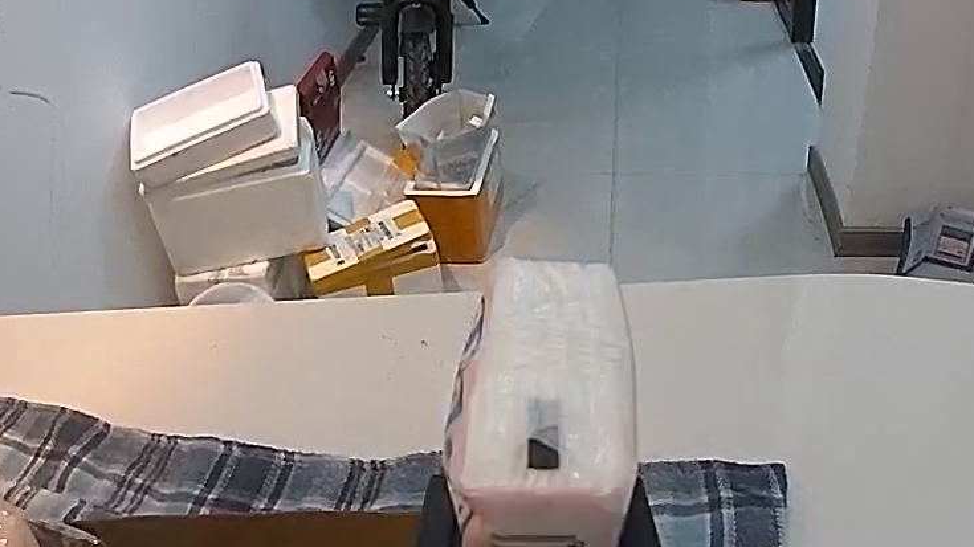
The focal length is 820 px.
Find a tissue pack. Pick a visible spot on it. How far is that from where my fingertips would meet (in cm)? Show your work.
Where the fingertips would meet: at (529, 516), depth: about 12.9 cm
Tissue pack: at (547, 412), depth: about 9.4 cm
Ahead = object depth - fingertip depth = 9.4 - 12.9 = -3.5 cm
Right of the fingertips: about 0.2 cm
Down from the fingertips: about -2.2 cm
Distance = sqrt(ahead^2 + right^2 + down^2) = sqrt((-3.5)^2 + 0.2^2 + (-2.2)^2) = 4.1 cm
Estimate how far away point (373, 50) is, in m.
2.193
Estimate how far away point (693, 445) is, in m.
0.306
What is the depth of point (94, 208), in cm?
118.4
